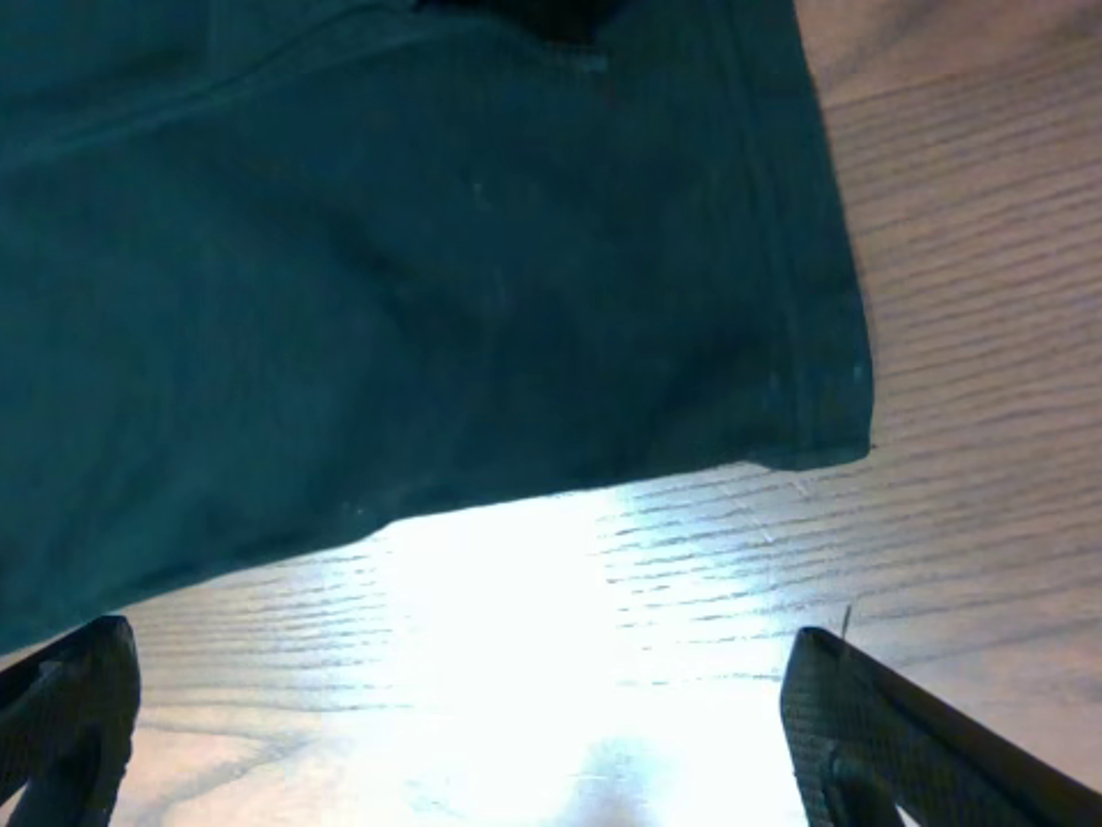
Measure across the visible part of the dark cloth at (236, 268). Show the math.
Actual size: about 15.0 cm
Opposite edges: (191, 86), (308, 550)
Apparent size = sqrt((308 - 191)^2 + (550 - 86)^2) = 479 px
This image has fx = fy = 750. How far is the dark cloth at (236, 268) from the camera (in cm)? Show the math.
Depth = focal length * actual size / apparent size = 750 * 15.0 / 479 = 23.5 cm
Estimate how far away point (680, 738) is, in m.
0.25
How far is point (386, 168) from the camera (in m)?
0.21
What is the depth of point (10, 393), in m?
0.26
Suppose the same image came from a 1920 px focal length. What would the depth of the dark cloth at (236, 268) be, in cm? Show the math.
Depth = focal length * actual size / apparent size = 1920 * 15.0 / 479 = 60.1 cm
